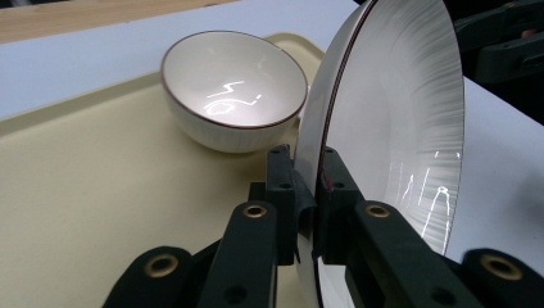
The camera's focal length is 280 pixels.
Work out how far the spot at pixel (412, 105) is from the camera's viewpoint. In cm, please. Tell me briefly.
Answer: The spot at pixel (412, 105) sits about 21.3 cm away.
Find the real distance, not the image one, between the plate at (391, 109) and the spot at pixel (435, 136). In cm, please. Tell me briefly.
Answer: It's about 4.7 cm.
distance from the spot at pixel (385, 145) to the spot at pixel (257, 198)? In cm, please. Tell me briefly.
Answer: That's roughly 15.0 cm.
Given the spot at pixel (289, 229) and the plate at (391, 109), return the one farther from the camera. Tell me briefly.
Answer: I think the plate at (391, 109).
